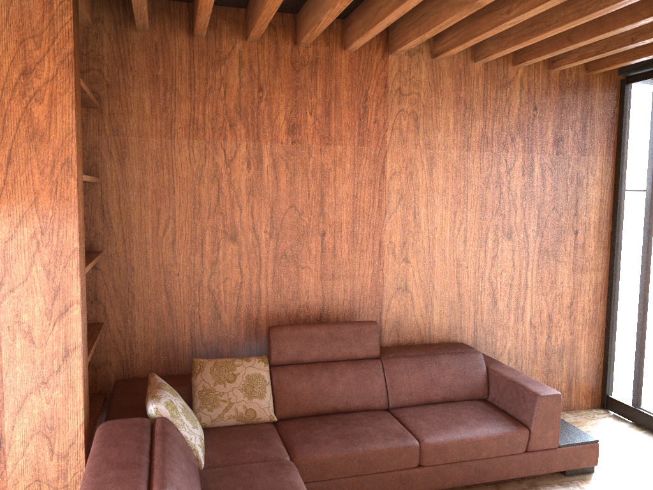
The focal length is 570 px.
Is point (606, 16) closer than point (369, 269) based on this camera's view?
Yes

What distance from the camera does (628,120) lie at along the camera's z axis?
3.76 m

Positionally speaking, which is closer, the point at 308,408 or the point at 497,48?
the point at 308,408

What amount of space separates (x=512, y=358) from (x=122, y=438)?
257 cm

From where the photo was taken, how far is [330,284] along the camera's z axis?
131 inches

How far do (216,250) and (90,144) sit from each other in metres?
0.84

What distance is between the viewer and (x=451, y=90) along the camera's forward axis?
3.45 meters

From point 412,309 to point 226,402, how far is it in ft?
4.26

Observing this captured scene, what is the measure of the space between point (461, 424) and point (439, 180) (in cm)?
144

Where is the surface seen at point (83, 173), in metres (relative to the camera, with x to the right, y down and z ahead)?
(-1.29, -0.38, 2.90)

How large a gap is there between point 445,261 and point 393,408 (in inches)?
38.5

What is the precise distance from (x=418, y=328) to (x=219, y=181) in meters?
1.51

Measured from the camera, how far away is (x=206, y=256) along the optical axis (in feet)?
10.2

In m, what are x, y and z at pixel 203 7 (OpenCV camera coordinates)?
(-0.59, -1.07, 2.51)

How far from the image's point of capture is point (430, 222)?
3489mm

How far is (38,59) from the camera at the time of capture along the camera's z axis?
2.05 metres

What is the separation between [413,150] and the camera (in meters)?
3.41

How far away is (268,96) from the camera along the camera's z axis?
313 centimetres

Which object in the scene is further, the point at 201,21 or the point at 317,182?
the point at 317,182

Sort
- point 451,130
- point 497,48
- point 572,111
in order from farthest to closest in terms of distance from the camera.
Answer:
point 572,111, point 451,130, point 497,48

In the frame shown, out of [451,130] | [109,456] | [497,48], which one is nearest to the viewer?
[109,456]

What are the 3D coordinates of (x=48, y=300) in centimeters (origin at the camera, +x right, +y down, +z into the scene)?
(-108, 20, 213)

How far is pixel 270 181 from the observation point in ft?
10.4
